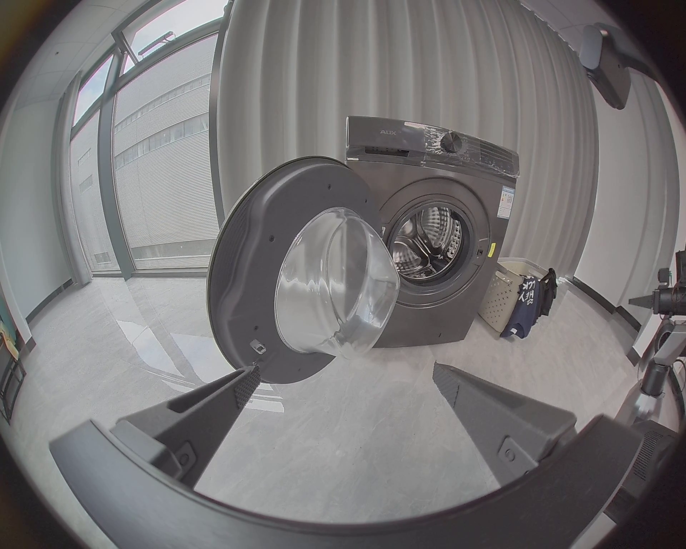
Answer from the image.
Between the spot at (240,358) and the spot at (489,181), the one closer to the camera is the spot at (240,358).
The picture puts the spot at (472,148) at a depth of 16.4 inches.
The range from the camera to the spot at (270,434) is 17.7 inches.
